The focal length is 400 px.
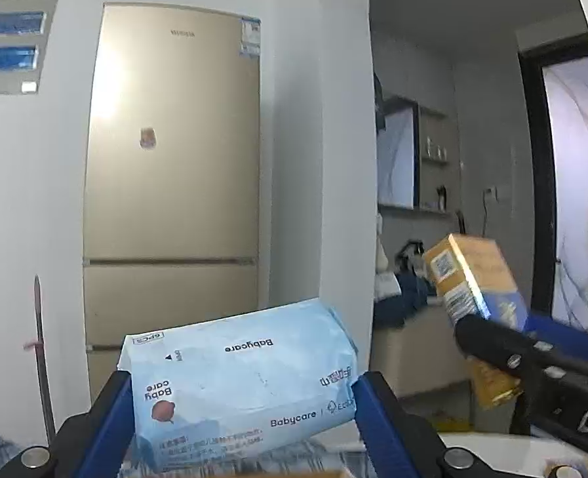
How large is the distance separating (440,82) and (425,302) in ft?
4.85

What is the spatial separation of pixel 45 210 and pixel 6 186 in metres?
0.21

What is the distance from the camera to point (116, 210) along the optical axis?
3.448 feet

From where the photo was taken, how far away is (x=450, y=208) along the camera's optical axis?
2271 millimetres

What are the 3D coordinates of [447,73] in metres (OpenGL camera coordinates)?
(1.004, 1.071, -2.311)

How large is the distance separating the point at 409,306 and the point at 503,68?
5.178 feet

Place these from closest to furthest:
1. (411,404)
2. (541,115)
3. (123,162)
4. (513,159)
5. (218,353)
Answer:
(218,353)
(123,162)
(541,115)
(513,159)
(411,404)

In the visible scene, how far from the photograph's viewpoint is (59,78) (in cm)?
139.8

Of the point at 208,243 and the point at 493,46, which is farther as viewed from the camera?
the point at 493,46

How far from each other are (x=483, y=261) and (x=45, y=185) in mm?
1629

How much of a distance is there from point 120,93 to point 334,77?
2.604 ft

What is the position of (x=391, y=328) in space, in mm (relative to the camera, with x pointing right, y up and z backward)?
(392, -348, -1548)

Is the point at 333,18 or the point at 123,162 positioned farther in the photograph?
the point at 333,18

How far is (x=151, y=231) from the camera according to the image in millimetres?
1092

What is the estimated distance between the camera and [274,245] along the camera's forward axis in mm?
1764

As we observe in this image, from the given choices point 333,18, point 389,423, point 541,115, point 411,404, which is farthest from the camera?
point 411,404

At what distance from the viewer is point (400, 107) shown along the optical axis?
2.16m

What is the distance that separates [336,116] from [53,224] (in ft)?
3.87

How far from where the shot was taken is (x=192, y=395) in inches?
3.92

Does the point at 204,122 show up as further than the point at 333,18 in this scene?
No

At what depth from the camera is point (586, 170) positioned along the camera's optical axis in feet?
5.25

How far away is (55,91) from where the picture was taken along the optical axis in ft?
4.57

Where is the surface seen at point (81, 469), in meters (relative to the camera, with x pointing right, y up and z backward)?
(-0.040, -0.044, -0.060)
